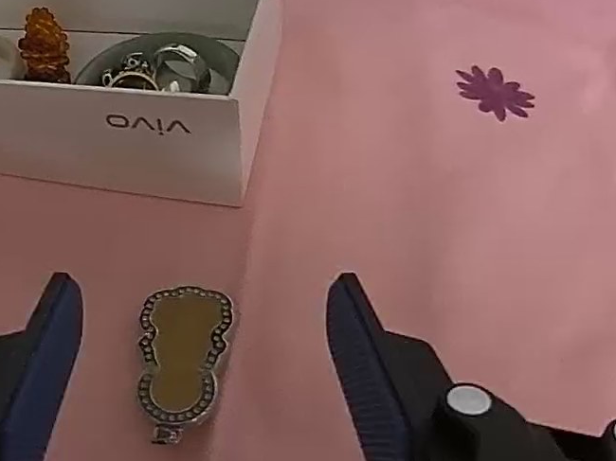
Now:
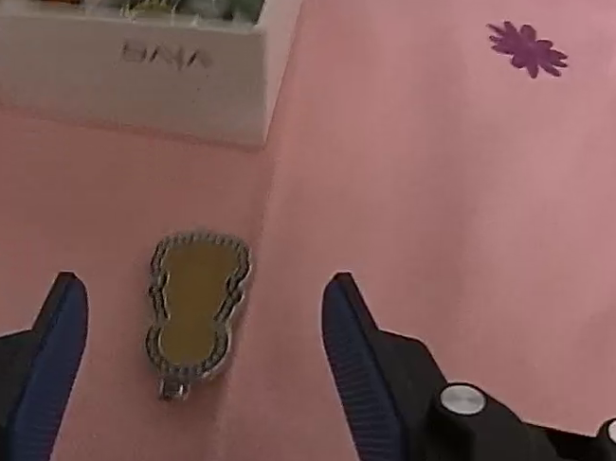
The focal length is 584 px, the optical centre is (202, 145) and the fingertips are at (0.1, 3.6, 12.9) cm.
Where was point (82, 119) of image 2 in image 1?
[72, 181]
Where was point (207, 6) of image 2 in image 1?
[184, 69]
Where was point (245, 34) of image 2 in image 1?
[221, 101]
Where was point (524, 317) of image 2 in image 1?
[500, 348]
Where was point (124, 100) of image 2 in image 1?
[110, 164]
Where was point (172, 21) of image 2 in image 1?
[153, 87]
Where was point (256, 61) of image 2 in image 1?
[232, 126]
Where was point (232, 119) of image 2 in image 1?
[211, 181]
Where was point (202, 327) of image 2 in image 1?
[190, 376]
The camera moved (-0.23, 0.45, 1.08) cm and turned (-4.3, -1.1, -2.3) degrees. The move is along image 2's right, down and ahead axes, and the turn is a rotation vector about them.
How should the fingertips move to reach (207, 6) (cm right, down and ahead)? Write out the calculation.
Same point in image 1: (184, 69)
Lens distortion: too large to triangulate
Depth by eye ≈ 20.3 cm
Right of the camera = (x - centre x) * depth / focal length = (207 - 202) * 20.3 / 584 = 0.2 cm
Down from the camera = (y - centre y) * depth / focal length = (6 - 145) * 20.3 / 584 = -4.8 cm
From the fingertips = (right, down, depth) - fingertips = (0.2, -4.8, 20.3) - (0.1, 3.6, 12.9) = (0.1, -8.4, 7.4) cm
Between the fingers? no
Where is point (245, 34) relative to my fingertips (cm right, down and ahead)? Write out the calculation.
Same point in image 1: (221, 101)
Lens distortion: small
With the camera's turn undone = (221, 101) rotated by (4.3, 1.1, 2.3) degrees = (235, 58)
Disparity in y = 58 - 34 = 24 px
Pixels from centre = 58 - 145 = -87 px
Depth = (focal length * move down - pixels from centre * move ahead) / disparity = (584 * 0.45 - (-87) * 1.08) / 24 = (262.8 - (-93.96)) / 24 = 356.76 / 24 = 14.9 cm
Right of the camera = (x - centre x) * depth / focal length = (245 - 202) * 14.9 / 584 = 1.1 cm
Down from the camera = (y - centre y) * depth / focal length = (34 - 145) * 14.9 / 584 = -2.8 cm
From the fingertips = (right, down, depth) - fingertips = (1.1, -2.8, 14.9) - (0.1, 3.6, 12.9) = (1.0, -6.4, 2.0) cm
Between the fingers? no
